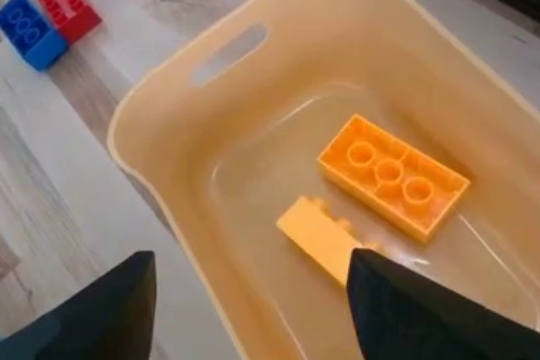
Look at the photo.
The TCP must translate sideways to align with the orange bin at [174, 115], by 3 centimeters left.
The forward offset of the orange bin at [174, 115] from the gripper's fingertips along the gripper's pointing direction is 15 centimeters.
